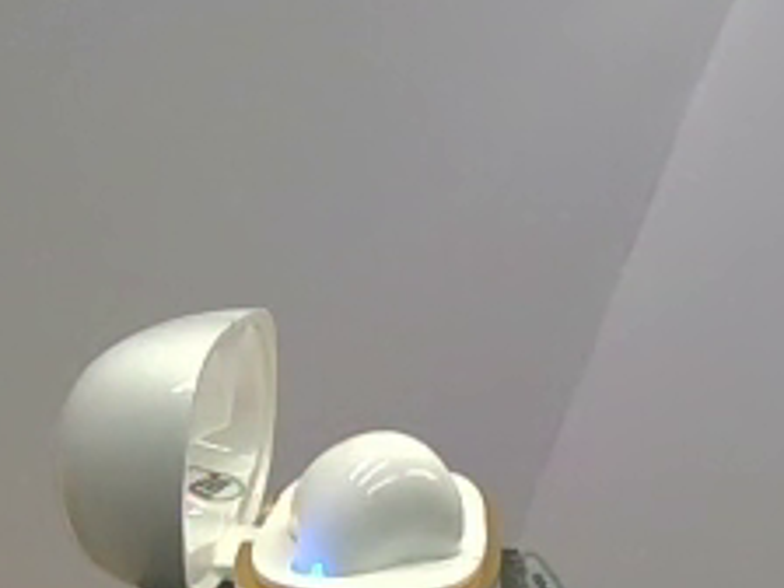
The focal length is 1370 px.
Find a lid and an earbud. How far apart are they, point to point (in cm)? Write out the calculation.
Lid: pixel (166, 421), depth ≈ 11.1 cm
Earbud: pixel (376, 498), depth ≈ 11.5 cm
Gap in the image plane ≈ 1.8 cm
Depth gap = 11.5 - 11.1 = 0.4 cm
Distance = √(gap in the image plane² + depth gap²) = √(1.8² + 0.4²) = 1.8 cm
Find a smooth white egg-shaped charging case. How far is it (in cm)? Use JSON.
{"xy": [362, 579], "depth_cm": 11.2}
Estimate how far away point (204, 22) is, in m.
0.787
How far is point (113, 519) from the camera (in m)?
0.112
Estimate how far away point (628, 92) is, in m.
1.042
